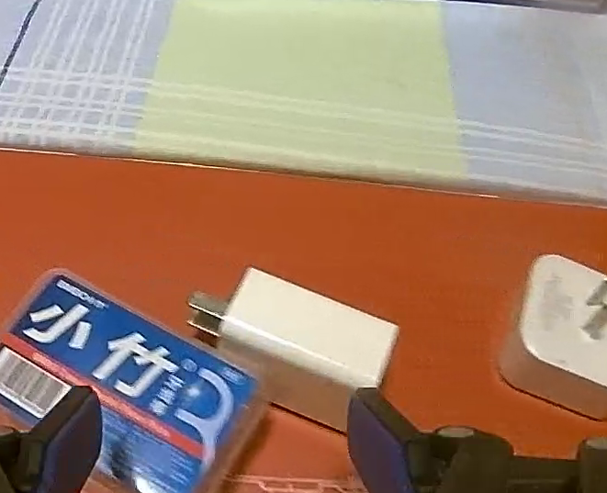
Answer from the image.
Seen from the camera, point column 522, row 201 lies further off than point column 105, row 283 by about 5.4 cm.
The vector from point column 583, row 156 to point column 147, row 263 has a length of 21.7 cm.
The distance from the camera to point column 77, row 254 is 25.3 cm.
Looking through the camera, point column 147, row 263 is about 25.6 cm away.
